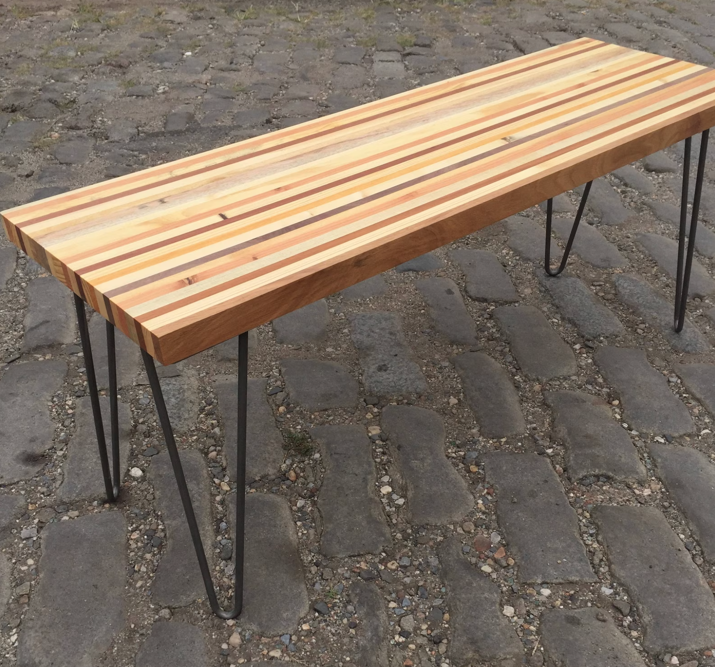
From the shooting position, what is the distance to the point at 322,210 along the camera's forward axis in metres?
1.76

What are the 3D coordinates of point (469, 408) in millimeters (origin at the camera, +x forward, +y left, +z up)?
(2539, -359, -239)

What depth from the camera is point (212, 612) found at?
6.22ft

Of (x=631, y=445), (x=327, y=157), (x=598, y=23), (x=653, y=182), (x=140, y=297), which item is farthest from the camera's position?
(x=598, y=23)

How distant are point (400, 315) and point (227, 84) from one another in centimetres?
242

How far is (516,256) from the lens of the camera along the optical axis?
3.33m

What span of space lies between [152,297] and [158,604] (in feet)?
2.79

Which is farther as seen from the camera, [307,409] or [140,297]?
[307,409]

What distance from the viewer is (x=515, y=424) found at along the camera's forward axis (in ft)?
8.14

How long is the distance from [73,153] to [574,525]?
9.94 ft

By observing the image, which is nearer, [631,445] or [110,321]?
[110,321]

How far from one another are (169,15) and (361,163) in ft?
14.6

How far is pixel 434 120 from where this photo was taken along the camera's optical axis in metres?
2.22

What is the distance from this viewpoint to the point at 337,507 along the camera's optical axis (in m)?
2.18

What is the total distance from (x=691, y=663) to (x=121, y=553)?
54.9 inches

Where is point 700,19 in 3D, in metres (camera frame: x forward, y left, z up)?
(5.80, -2.51, 2.29)

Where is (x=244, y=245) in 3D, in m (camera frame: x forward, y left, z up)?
(1.62, 0.23, 0.18)

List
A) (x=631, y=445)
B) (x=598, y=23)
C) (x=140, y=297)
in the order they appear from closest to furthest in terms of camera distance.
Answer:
(x=140, y=297) → (x=631, y=445) → (x=598, y=23)

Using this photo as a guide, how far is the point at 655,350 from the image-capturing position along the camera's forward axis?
2.83 meters

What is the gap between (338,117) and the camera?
2.24 m

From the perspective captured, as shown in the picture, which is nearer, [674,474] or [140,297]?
[140,297]

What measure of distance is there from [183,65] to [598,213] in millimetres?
2782

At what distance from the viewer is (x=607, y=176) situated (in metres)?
3.95
